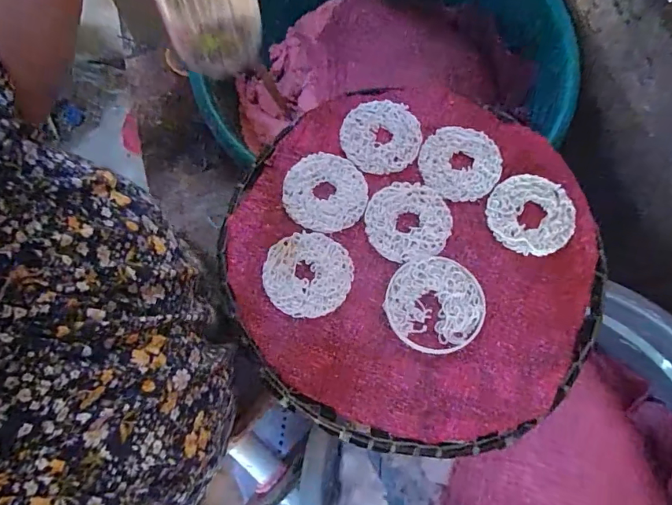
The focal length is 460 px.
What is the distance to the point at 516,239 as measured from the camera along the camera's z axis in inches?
17.33

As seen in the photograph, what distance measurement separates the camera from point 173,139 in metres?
0.680

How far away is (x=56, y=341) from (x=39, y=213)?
0.246ft

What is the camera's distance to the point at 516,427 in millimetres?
380

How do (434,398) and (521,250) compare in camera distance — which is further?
(521,250)

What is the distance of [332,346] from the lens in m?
0.410

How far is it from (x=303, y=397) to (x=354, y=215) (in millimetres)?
175

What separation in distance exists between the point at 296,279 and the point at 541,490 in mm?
321

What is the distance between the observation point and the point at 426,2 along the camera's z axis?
641 mm

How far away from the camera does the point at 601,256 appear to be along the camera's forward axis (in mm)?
438

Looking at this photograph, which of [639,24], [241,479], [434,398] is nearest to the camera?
[434,398]

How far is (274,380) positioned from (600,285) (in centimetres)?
31.0

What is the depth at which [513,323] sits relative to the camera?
421mm

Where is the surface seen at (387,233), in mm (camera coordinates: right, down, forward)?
(50, -19, 443)

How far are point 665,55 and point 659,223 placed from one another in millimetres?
249

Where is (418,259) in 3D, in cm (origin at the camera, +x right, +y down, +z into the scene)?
(7.8, 0.6, 43.4)

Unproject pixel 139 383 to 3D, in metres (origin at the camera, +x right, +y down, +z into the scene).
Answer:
(-0.117, 0.078, 0.275)

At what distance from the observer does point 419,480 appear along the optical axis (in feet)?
1.658

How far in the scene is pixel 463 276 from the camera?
0.425 metres

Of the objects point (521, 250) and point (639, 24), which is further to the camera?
point (639, 24)

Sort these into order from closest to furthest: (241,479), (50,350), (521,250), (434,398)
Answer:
(50,350), (434,398), (521,250), (241,479)

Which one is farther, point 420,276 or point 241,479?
point 241,479

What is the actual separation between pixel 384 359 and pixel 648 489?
0.319m
